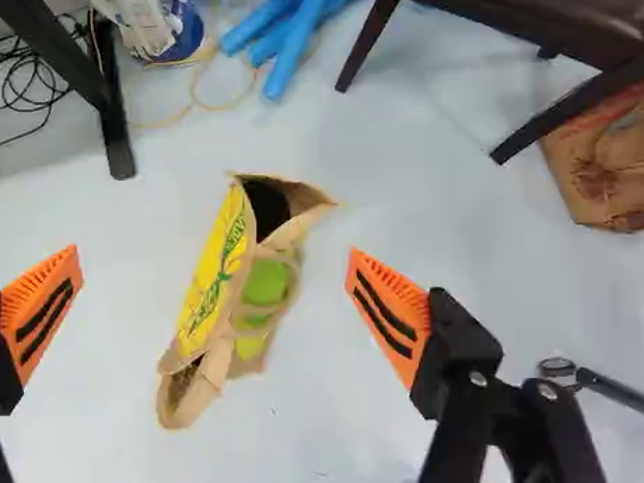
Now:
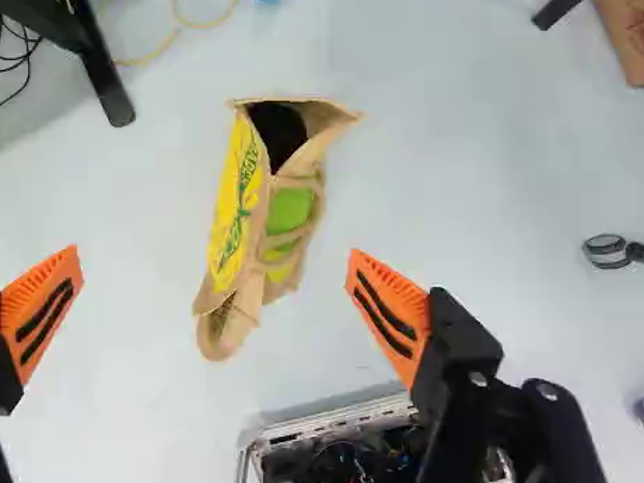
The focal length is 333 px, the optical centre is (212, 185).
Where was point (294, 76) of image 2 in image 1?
[285, 165]
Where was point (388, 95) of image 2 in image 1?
[365, 196]
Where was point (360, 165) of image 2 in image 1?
[336, 255]
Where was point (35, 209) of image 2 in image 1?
[14, 244]
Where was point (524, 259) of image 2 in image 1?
hidden
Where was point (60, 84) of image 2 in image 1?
[73, 133]
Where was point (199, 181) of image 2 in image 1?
[183, 244]
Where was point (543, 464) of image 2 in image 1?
on the gripper
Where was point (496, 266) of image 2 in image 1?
hidden
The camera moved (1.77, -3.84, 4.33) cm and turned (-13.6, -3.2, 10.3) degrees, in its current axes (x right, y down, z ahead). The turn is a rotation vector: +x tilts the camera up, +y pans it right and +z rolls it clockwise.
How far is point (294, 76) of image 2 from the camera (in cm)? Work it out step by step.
Match in image 1: (285, 165)
Lens distortion: small
Corrected for the turn = (285, 165) rotated by (13.6, 3.2, -10.3) degrees = (296, 67)
Shift in y = 67 - 76 = -9 px, too small to triangulate
Depth ≈ 82.3 cm
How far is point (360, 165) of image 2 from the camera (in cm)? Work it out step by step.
Match in image 1: (336, 255)
Lens distortion: small
Corrected for the turn = (336, 255) rotated by (13.6, 3.2, -10.3) degrees = (359, 151)
Shift in y = 151 - 165 = -14 px
Pixels from centre = 151 - 185 = -34 px
Depth = (focal length * move down - pixels from centre * move ahead) / shift = (333 * (-3.84) - (-34) * 4.33) / (-14) = (-1278.72 - (-147.22)) / (-14) = -1131.5 / (-14) = 80.8 cm
